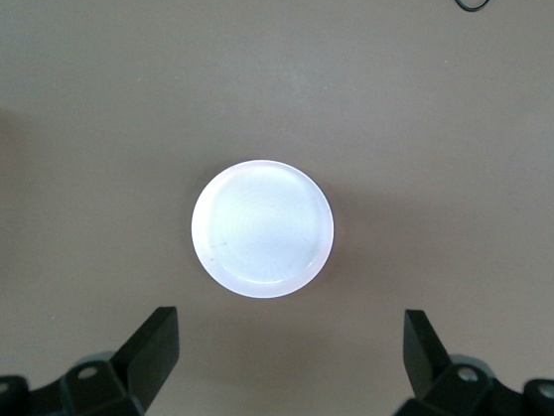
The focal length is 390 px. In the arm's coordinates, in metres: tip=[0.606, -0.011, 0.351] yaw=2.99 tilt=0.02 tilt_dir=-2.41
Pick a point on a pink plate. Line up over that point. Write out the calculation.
Pink plate: pixel (262, 227)
Going straight down, the gripper lands at: (305, 199)
Offset right in the image ≈ -0.058 m
Offset up in the image ≈ -0.039 m
Image right, in the arm's axes = (cos(yaw), sin(yaw)) = (cos(2.99), sin(2.99)) = (-0.989, 0.151)
Image up, in the arm's axes = (-sin(yaw), cos(yaw)) = (-0.151, -0.989)
Move = offset right × image right + offset up × image up = -0.058 × (-0.989, 0.151) + (-0.039) × (-0.151, -0.989) = (0.063, 0.030) m
Goal = tip + move = (0.606, -0.011) + (0.063, 0.030) = (0.669, 0.019) m
Distance to move = √(0.063² + 0.030²) = 0.070 m
Already lined up (within 0.02 m)? 0.070 ≥ 0.02, so no
